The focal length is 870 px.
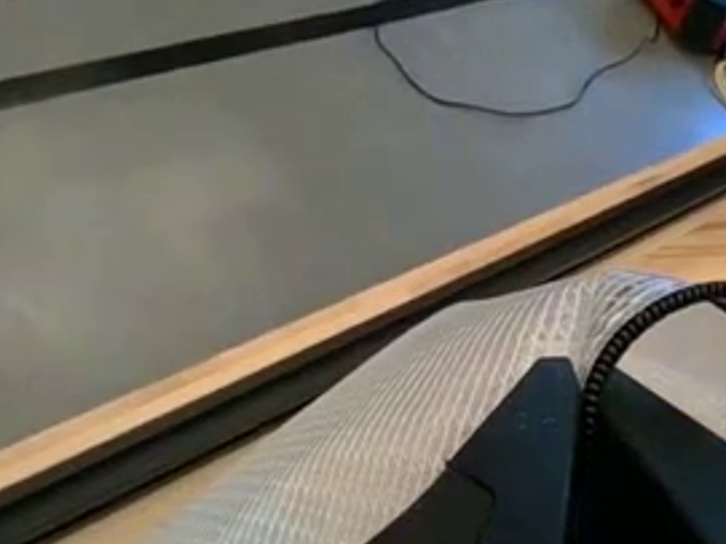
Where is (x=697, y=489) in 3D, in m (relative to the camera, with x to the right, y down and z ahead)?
(0.027, 0.018, 0.068)

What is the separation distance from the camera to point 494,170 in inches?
64.81

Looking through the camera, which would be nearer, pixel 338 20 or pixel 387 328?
pixel 387 328

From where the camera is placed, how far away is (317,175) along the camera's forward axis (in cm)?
154.3

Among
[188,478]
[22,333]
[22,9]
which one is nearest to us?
[188,478]

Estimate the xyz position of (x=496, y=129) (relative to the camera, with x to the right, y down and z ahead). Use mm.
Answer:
(271, -285, 1717)

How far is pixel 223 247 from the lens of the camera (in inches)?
55.31

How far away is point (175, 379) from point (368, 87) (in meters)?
1.406

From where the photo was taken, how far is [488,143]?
169.0 cm

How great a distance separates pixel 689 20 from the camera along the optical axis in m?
2.048

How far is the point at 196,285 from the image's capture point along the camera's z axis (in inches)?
53.28

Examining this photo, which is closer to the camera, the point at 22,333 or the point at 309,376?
the point at 309,376

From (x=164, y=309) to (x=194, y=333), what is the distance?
59mm

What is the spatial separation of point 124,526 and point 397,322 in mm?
146

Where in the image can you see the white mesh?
(424, 411)

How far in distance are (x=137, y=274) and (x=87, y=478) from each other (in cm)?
102.9

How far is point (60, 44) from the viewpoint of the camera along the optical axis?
5.292 feet

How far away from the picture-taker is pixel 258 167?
5.000ft
